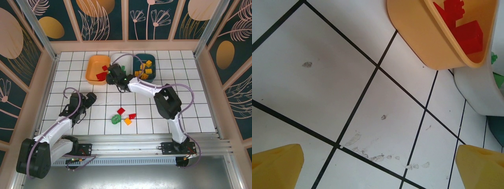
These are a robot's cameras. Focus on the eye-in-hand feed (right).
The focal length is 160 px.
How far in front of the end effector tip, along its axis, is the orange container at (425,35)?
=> around 5.2 inches
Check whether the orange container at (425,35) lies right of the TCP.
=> yes
